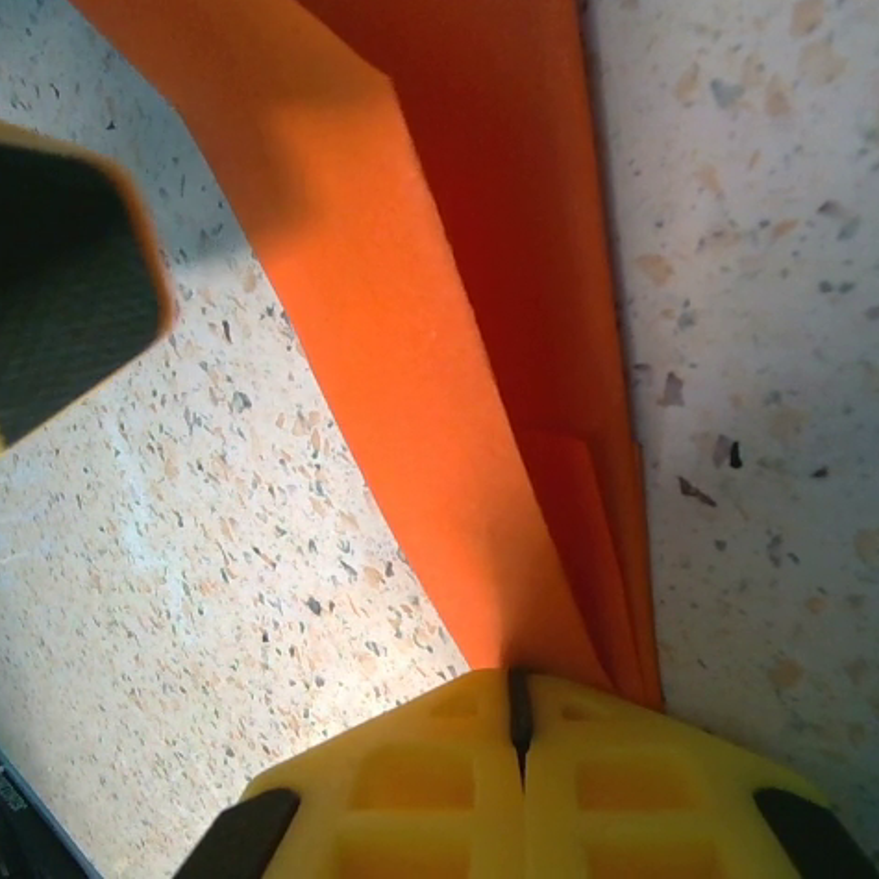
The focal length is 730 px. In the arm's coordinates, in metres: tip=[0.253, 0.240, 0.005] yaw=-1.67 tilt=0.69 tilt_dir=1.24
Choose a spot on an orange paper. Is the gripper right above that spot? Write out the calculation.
Orange paper: pixel (395, 139)
Going straight down, the gripper lands at: (533, 705)
Gap right in the picture ≈ -0.013 m
Gap up in the picture ≈ 0.069 m
Picture right, in the arm's axes = (cos(yaw), sin(yaw)) = (cos(-1.67), sin(-1.67)) = (-0.099, -0.995)
Picture up, in the arm's axes = (-sin(yaw), cos(yaw)) = (0.995, -0.099)
Move = gap right × picture right + gap up × picture up = -0.013 × (-0.099, -0.995) + 0.069 × (0.995, -0.099) = (0.070, 0.006) m
Goal = tip + move = (0.253, 0.240) + (0.070, 0.006) = (0.323, 0.246) m
Length of the move = √(0.070² + 0.006²) = 0.070 m
Lined up (within 0.02 m)? 0.070 ≥ 0.02, so no
